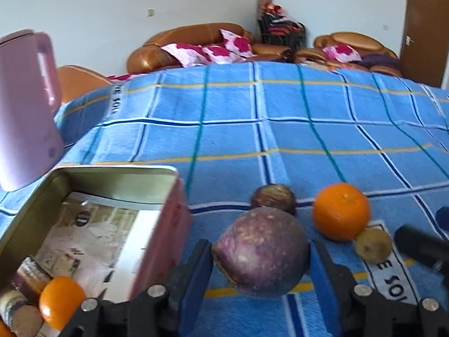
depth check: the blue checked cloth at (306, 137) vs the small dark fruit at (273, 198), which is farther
The blue checked cloth.
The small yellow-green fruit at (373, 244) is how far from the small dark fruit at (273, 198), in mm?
About 83 mm.
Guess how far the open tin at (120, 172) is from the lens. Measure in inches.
About 6.8 in.
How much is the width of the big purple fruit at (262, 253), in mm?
About 43 mm.
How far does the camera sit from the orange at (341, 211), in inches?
About 6.3 in.
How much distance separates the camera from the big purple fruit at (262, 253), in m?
About 0.101 m.
